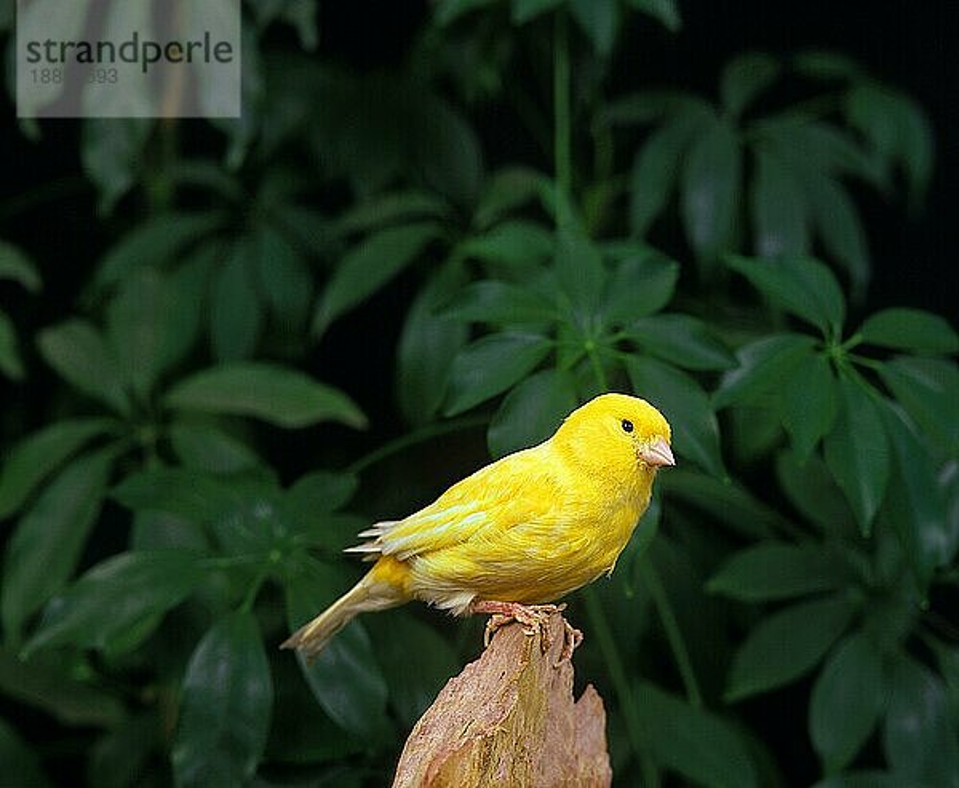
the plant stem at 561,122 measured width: 0.006 metres
